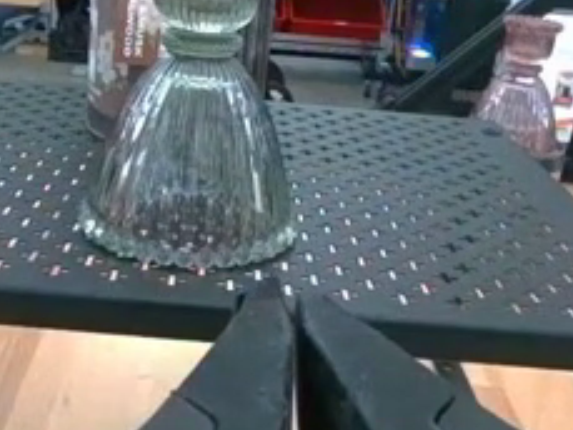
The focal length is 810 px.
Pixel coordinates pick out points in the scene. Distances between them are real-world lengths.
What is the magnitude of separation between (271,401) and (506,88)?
519 mm

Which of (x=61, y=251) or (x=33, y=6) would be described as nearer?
(x=61, y=251)

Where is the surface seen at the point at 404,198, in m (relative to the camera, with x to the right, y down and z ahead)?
(0.042, -0.006, 0.301)

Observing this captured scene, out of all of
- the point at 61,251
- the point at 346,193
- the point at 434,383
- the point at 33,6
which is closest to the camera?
the point at 434,383

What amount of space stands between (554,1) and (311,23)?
3.935m

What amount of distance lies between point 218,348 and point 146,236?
0.481 feet

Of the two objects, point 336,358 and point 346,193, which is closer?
point 336,358

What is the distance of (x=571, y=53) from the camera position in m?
0.767

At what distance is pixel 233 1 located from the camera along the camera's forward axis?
0.224 m

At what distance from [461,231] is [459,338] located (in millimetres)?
67

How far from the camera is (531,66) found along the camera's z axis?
55.5cm

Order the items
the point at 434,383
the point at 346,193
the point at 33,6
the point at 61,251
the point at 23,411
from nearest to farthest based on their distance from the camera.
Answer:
the point at 434,383 < the point at 61,251 < the point at 346,193 < the point at 23,411 < the point at 33,6

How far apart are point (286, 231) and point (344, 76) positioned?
4.388 metres

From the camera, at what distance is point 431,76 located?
765 millimetres

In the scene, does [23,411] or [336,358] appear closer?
[336,358]

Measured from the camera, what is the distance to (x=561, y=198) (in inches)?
12.69

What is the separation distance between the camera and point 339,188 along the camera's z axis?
305mm

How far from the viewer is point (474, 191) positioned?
32.0cm

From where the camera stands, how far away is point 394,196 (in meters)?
0.303

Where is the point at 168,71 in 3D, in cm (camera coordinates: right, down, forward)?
(-3.5, -4.2, 23.6)

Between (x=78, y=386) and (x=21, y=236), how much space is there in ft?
0.597

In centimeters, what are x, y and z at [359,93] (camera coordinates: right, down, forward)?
(36.4, -62.9, 422.4)

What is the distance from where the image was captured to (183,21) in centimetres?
22.6
